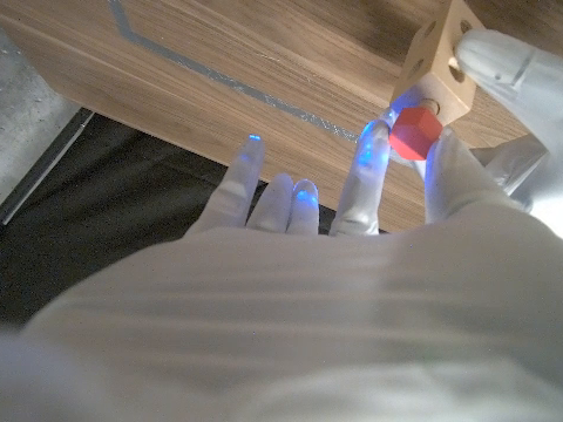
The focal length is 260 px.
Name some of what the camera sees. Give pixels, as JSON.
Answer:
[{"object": "wooden block", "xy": [441, 59]}, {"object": "red-headed screw", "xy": [414, 133]}]

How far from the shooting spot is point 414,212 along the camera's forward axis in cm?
53.0

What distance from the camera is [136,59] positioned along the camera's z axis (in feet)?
1.41

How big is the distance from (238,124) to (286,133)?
0.293 feet

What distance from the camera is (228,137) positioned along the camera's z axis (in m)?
0.52

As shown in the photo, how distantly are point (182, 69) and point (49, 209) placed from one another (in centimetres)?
39.0

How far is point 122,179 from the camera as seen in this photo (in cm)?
60.3

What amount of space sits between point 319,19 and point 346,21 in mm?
29

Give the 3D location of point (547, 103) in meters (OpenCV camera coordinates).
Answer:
(0.111, -0.042, 0.096)

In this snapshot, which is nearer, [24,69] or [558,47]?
[558,47]

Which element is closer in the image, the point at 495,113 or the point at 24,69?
the point at 495,113

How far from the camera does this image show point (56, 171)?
0.59 m

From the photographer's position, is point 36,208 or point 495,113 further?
point 36,208

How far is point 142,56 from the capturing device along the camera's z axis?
0.42m

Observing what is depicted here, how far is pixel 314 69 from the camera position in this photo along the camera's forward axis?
1.084ft

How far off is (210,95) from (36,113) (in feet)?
1.36

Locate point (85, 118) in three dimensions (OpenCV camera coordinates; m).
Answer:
(-0.411, -0.180, 0.624)

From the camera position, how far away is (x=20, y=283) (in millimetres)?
540
